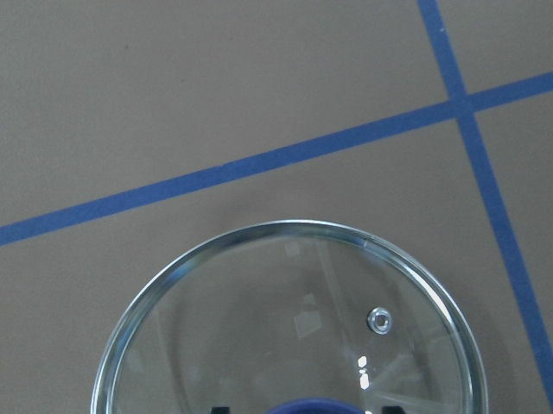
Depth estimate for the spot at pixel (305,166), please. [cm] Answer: Roughly 21.2 centimetres.
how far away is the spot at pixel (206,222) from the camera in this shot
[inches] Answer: Approximately 8.3 inches.
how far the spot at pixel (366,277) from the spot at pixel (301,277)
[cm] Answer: That's roughly 3.3 centimetres.
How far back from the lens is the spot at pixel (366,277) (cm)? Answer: The spot at pixel (366,277) sits about 20.3 centimetres away.
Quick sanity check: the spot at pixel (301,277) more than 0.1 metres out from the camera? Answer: Yep
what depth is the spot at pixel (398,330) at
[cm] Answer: Depth: 20.2 centimetres.
